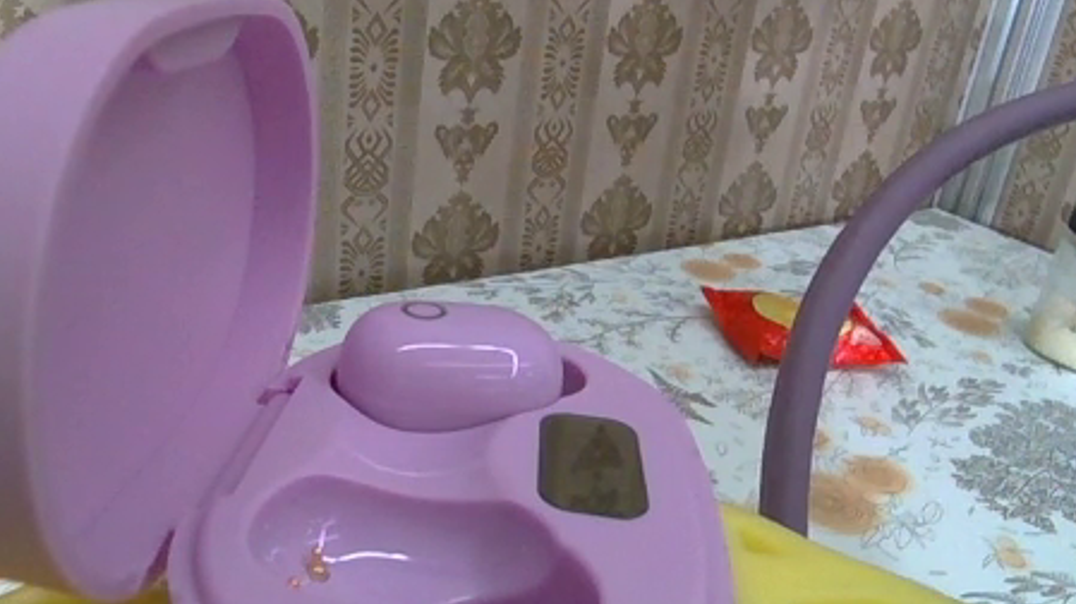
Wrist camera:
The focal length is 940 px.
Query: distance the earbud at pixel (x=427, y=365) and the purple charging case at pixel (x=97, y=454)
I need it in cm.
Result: Roughly 2.8 cm in a straight line.
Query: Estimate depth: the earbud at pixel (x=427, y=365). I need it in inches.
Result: Roughly 3.2 in.
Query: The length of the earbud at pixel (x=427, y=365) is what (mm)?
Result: My estimate is 21 mm.
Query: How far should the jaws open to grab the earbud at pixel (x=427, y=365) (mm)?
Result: Close to 12 mm.
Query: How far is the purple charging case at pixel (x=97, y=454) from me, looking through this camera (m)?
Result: About 0.066 m from the camera.
